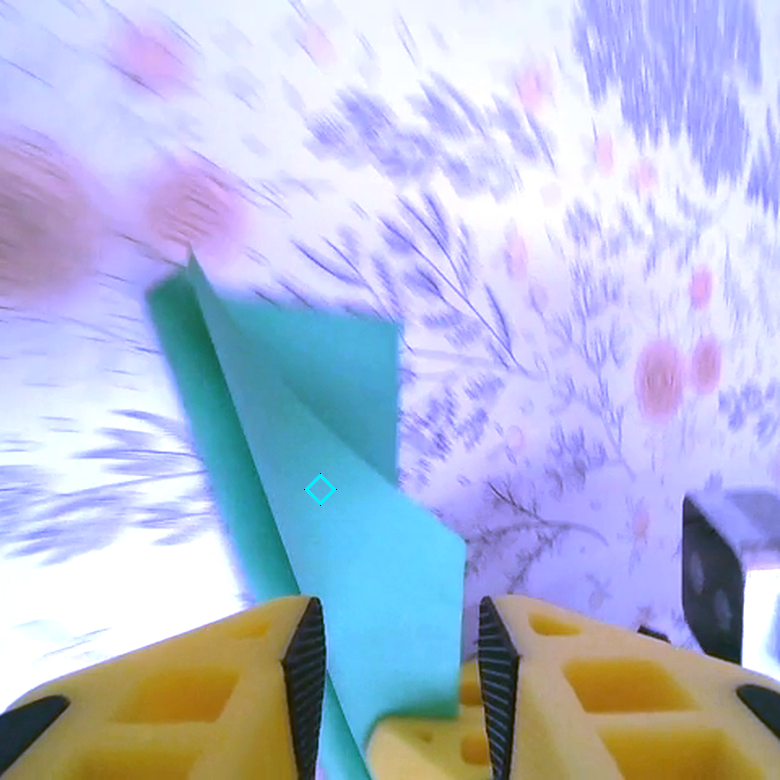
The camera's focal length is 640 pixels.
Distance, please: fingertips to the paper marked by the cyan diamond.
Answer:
6.5 centimeters
